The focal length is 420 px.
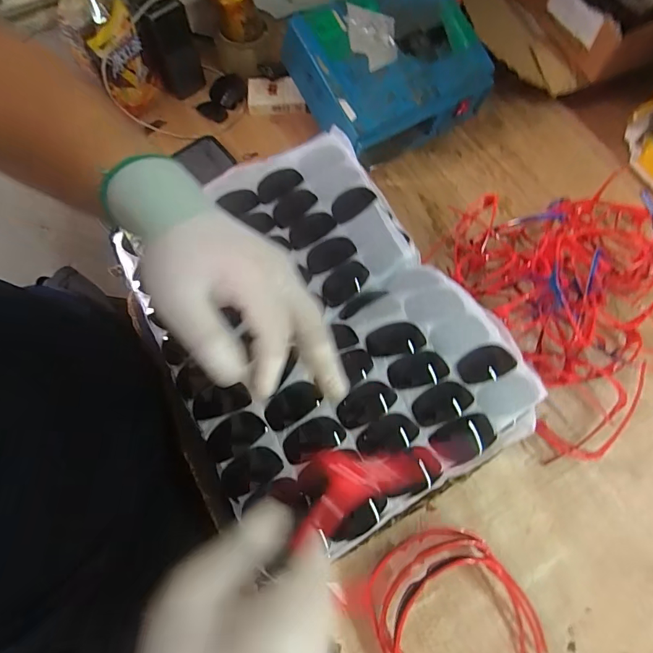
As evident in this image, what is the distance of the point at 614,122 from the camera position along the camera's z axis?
0.651m

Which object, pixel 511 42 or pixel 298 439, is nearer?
pixel 298 439

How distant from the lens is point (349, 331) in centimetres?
41.4

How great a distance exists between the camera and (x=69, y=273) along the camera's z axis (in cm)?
59.2

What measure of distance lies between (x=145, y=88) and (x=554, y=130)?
64.1cm

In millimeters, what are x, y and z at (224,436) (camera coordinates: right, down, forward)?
(-112, 122, 464)

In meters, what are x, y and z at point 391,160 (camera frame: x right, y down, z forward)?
(0.096, -0.244, 0.620)

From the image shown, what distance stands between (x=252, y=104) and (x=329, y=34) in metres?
0.159

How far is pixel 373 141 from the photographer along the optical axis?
0.554m

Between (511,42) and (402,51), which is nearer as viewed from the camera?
(402,51)

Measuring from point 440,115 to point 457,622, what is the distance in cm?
60.7

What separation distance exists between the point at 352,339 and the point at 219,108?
1.611 feet

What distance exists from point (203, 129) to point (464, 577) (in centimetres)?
69.8

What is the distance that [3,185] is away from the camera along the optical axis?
73.0cm

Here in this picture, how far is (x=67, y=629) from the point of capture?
0.363m

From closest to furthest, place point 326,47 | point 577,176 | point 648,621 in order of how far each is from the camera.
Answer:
point 648,621, point 326,47, point 577,176

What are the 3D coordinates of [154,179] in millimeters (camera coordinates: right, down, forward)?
(-111, -96, 274)

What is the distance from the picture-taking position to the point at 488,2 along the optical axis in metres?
0.644

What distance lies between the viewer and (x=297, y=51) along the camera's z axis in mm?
550

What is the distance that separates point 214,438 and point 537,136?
0.651 m

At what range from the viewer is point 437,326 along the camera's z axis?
0.410 meters

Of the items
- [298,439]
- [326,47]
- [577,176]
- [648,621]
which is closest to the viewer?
[298,439]
